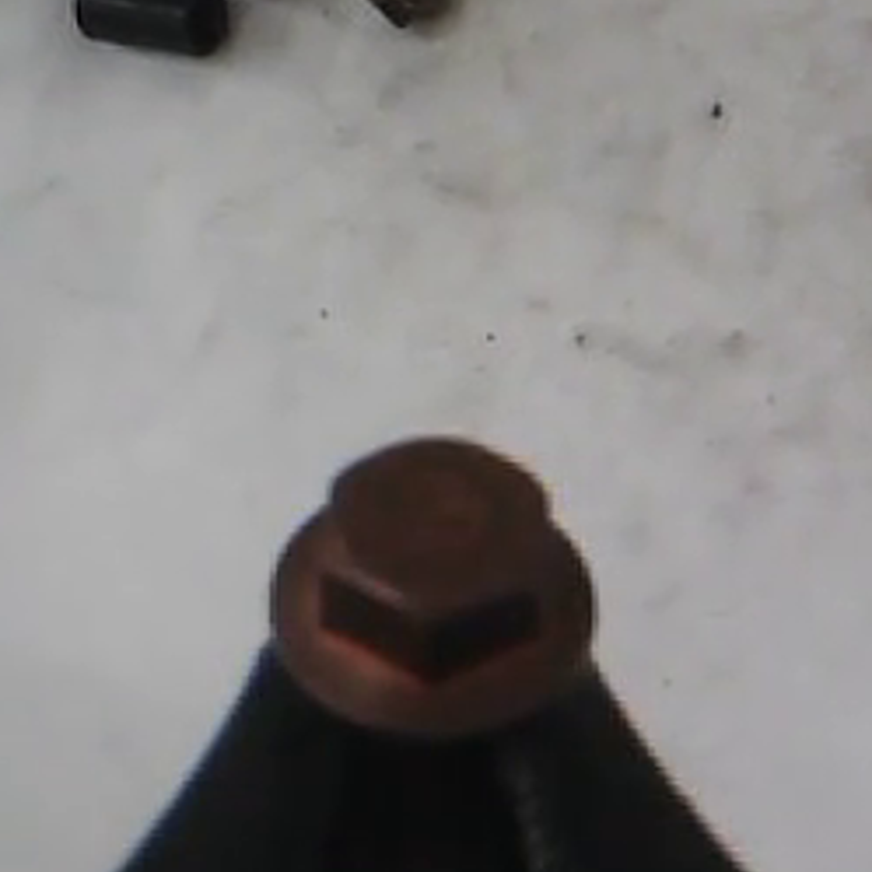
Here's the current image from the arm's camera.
Across, is the copper bolt bigger than 5 centimetres?
no
Quick one: depth of the copper bolt? Measure in cm. Tell me briefly.
Around 10.0 centimetres.
